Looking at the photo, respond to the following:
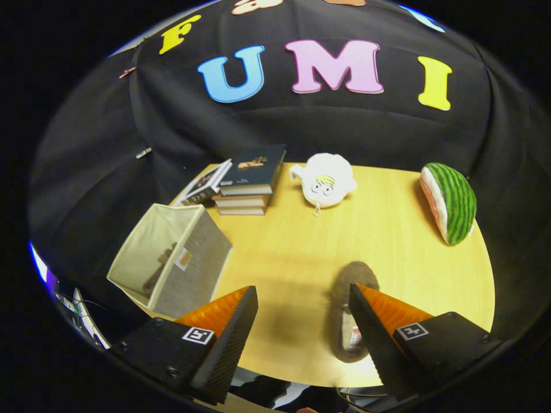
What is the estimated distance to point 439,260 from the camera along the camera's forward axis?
0.299 meters

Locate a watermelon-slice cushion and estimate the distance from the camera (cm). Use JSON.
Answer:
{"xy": [449, 202], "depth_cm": 30.0}

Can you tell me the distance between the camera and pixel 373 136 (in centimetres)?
65.8

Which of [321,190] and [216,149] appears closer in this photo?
[321,190]

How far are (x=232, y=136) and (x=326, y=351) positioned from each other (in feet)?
3.225

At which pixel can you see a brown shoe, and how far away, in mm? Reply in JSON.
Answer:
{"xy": [354, 275], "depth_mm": 291}

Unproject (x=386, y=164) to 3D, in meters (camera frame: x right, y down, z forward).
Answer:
(0.494, -0.228, 0.729)

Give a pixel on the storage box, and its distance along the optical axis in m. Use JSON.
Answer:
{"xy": [169, 260], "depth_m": 0.285}

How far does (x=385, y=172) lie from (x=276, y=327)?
2.195ft

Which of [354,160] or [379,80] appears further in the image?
[354,160]

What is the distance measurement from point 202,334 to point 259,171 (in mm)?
523

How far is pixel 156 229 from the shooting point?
0.452 meters

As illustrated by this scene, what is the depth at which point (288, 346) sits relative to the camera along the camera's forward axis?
0.265 meters

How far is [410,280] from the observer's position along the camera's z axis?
295 mm

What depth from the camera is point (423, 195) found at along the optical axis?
0.473m

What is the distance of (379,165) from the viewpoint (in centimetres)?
74.5

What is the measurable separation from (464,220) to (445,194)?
0.090 meters

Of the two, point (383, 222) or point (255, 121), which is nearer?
point (383, 222)

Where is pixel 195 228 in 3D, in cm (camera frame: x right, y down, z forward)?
(-16.5, 4.8, 35.9)

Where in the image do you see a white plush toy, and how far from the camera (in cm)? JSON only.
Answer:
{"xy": [325, 182], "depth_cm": 49.3}

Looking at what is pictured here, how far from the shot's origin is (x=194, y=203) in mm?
635
